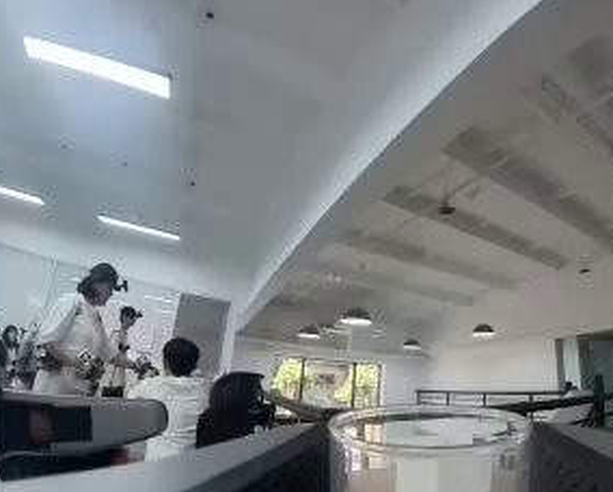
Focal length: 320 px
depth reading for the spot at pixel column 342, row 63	272cm
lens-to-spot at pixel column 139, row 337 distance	537cm
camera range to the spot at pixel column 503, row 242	479cm
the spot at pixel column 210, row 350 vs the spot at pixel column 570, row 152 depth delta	302cm
